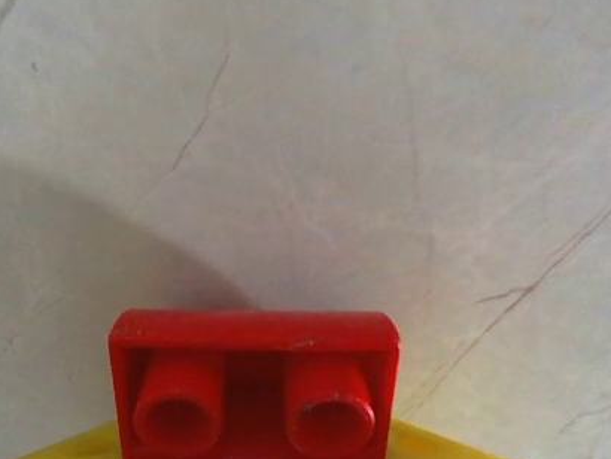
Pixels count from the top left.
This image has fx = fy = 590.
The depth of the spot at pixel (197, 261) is 8 centimetres.
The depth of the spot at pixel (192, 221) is 8 centimetres.
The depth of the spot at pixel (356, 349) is 7 centimetres.
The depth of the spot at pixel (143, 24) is 7 centimetres.
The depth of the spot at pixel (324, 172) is 8 centimetres.
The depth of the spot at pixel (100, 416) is 9 centimetres.
